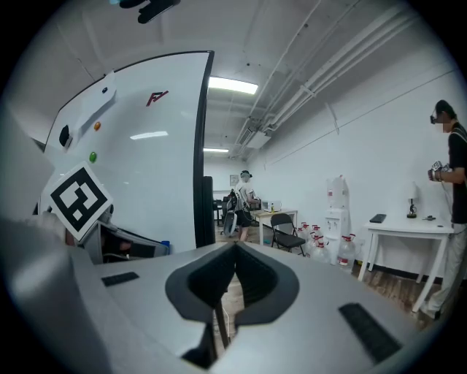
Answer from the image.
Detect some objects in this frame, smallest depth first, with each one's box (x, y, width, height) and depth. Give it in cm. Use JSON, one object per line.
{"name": "clear plastic water jug", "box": [311, 240, 20, 24], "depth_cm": 104.0}
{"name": "clear plastic water jug", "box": [304, 240, 10, 19], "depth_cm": 134.3}
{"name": "black folding chair", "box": [271, 213, 35, 43], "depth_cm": 158.9}
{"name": "clear plastic water jug", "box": [303, 223, 8, 19], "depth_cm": 174.9}

